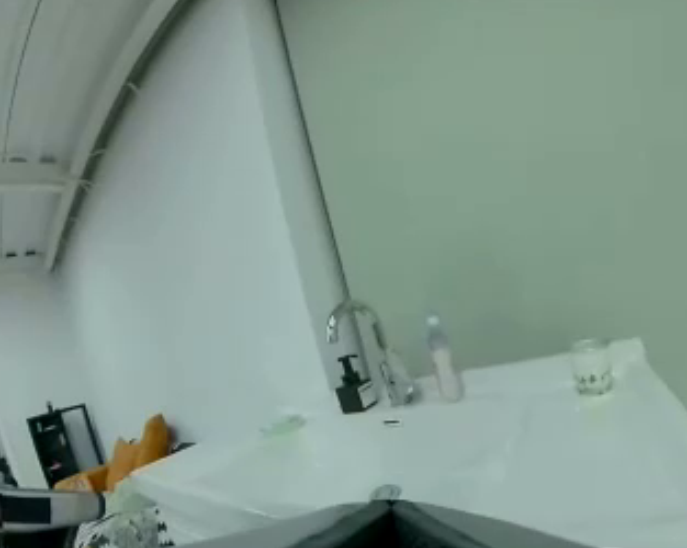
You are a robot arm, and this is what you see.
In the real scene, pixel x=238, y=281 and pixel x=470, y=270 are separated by 77.0 cm, point to point.
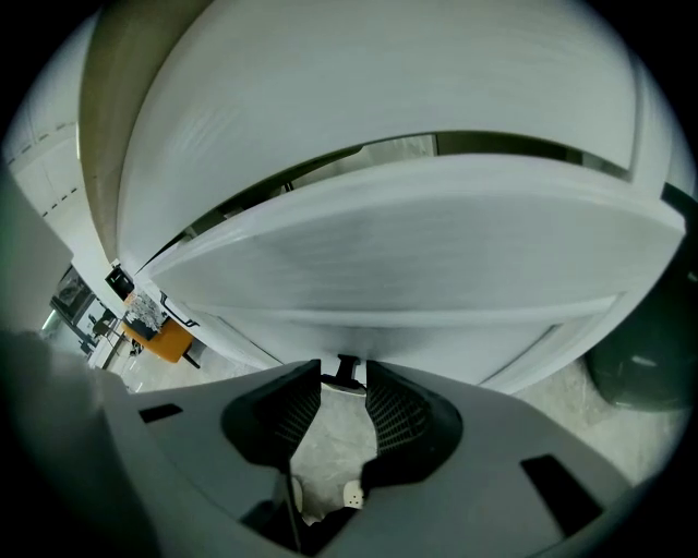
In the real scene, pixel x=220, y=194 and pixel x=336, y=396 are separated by 67.7 cm, point to point.
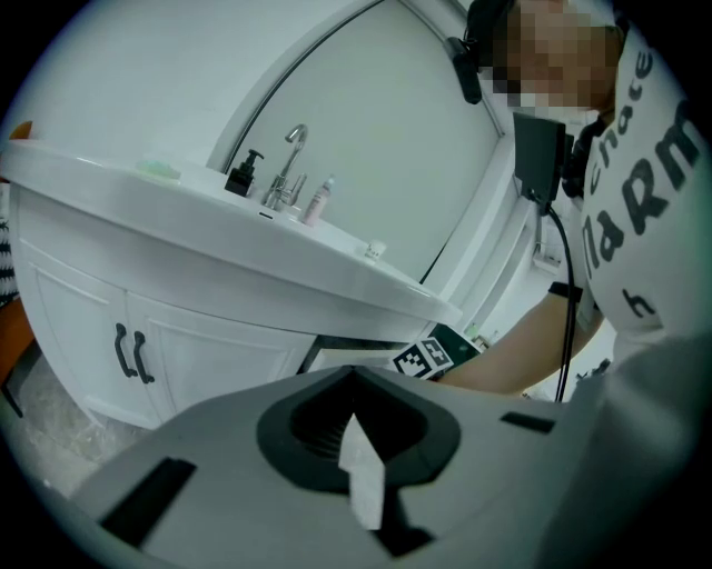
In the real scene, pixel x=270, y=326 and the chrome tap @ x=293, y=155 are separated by 50.9 cm, point to point.
